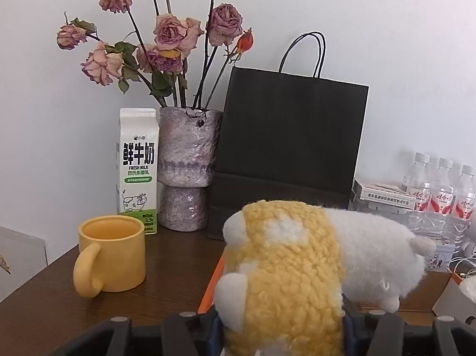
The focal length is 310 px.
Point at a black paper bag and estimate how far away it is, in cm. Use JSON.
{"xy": [289, 144], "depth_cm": 55.0}
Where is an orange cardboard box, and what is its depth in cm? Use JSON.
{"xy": [432, 301], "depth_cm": 42.7}
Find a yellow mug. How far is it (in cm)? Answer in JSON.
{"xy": [111, 255], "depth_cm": 34.5}
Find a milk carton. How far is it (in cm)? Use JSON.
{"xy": [138, 169], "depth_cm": 51.0}
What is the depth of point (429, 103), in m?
0.613
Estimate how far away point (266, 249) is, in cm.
12.8
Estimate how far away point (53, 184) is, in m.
0.691
